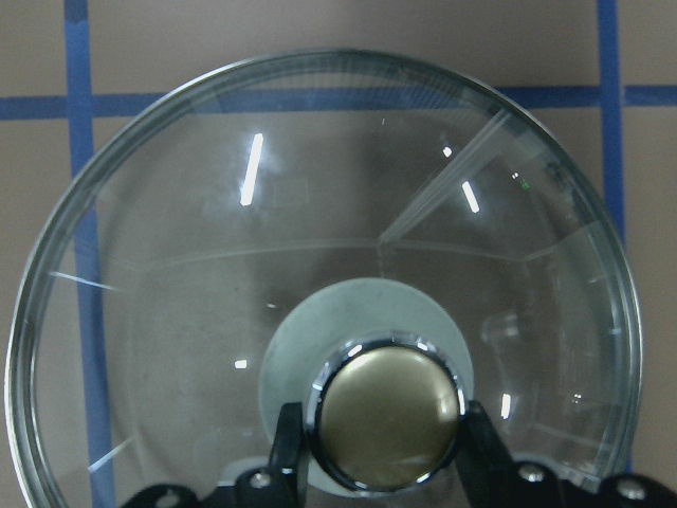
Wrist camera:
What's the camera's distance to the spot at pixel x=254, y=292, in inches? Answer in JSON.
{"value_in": 8.6}
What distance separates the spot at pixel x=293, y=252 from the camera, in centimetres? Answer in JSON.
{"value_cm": 22.0}
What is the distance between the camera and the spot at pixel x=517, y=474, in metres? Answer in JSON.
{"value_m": 0.110}
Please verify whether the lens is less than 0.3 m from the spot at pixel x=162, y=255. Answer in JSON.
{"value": true}
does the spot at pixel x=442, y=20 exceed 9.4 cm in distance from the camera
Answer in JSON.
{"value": true}
